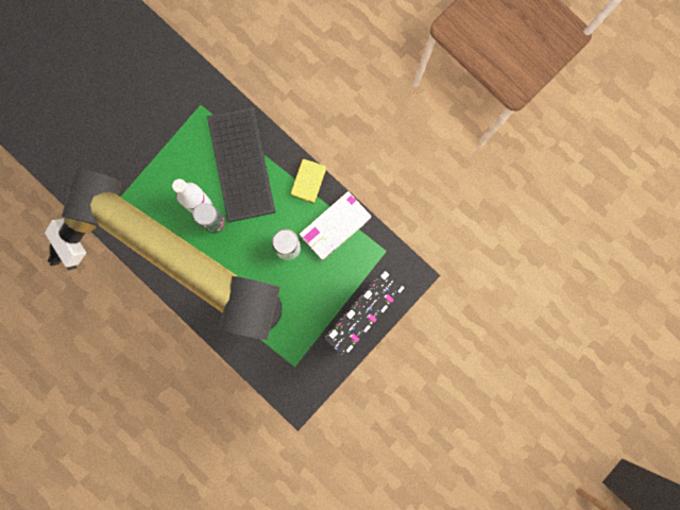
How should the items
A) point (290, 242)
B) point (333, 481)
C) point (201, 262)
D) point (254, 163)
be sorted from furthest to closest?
point (333, 481) → point (254, 163) → point (290, 242) → point (201, 262)

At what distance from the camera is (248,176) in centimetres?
154.1

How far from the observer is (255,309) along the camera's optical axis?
1.058m

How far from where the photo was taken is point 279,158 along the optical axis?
156.7cm

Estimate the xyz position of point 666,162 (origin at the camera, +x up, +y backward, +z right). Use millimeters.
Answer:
(399, -2449, 1401)

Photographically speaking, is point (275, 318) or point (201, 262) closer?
point (201, 262)

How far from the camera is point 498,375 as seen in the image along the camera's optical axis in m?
2.322

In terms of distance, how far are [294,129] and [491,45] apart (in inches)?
33.81

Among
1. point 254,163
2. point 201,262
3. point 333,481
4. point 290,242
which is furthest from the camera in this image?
point 333,481

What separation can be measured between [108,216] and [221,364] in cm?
124.4

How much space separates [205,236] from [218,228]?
2.49 inches

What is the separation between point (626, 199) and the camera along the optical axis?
95.45 inches

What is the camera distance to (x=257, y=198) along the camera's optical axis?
1.538 m

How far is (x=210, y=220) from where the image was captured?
1.404 m

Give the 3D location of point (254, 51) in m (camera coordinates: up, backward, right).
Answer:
(0.875, -2.456, -0.368)

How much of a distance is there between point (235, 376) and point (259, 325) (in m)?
1.310

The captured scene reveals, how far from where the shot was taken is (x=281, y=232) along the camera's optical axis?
4.658 ft

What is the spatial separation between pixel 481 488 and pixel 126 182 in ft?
5.759

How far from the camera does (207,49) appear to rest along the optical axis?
8.044 ft

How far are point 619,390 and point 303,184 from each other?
1.650 metres

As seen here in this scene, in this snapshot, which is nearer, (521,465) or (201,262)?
(201,262)

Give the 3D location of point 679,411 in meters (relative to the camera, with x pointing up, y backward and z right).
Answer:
(-0.638, -2.325, 1.382)

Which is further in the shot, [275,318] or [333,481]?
[333,481]
